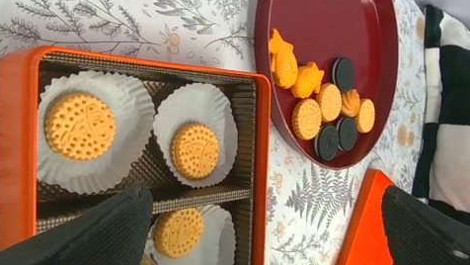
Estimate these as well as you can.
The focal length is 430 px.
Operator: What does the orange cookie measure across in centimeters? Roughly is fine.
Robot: 5
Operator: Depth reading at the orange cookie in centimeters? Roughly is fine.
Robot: 30
